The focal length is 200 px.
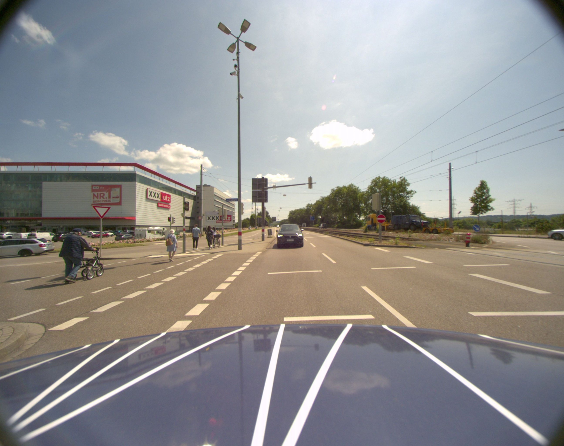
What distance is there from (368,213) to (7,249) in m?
67.5

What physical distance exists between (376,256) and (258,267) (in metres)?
5.80

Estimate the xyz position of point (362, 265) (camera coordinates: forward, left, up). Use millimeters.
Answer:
(7780, -3105, -1565)

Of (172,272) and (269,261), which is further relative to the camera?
(269,261)

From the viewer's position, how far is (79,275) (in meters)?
6.61

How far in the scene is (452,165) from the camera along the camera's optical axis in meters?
35.3

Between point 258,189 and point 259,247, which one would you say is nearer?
point 259,247

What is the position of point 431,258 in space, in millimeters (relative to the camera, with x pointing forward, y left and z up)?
(8835, -6635, -1470)

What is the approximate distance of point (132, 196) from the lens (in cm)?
7770

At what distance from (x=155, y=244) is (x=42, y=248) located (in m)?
8.81

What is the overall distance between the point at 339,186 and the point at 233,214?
43448 mm

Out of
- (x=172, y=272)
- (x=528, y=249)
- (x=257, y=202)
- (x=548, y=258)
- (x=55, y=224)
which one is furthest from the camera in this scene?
(x=55, y=224)

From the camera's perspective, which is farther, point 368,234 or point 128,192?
point 128,192

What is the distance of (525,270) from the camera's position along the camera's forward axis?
6.35 meters

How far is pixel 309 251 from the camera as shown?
40.3 ft

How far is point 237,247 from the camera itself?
1555 centimetres

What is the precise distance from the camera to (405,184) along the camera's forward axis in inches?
1995

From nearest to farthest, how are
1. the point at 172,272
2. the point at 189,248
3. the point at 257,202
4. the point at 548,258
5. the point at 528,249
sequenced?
the point at 172,272 < the point at 548,258 < the point at 528,249 < the point at 189,248 < the point at 257,202

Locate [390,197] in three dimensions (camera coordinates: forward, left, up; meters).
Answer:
(49.04, -26.63, 6.94)

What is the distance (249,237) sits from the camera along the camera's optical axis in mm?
27455

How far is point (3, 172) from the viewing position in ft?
253

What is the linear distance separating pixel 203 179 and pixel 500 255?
113 ft

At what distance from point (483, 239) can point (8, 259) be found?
3586 cm
